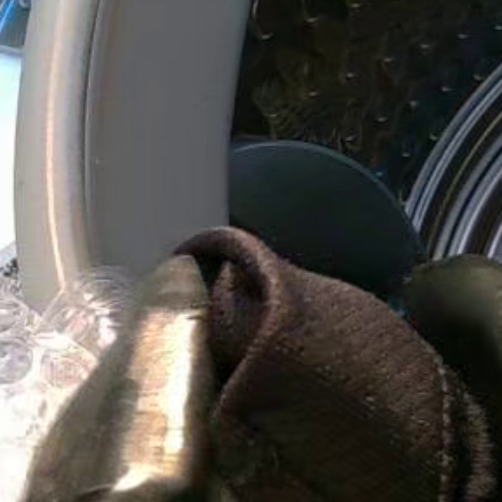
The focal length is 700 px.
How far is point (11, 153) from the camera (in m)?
0.16
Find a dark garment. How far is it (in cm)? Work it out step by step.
Position in the image: (353, 449)
Endpoints: (234, 493), (422, 342)
Span in pixels = √((422 - 234)² + (493 - 342)²) = 241 px
Real span ≈ 2.5 cm
Depth = focal length · real span / span in pixels = 700 · 2.5 / 241 = 7.3 cm
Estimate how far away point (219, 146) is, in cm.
21.5
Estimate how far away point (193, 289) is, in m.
0.08
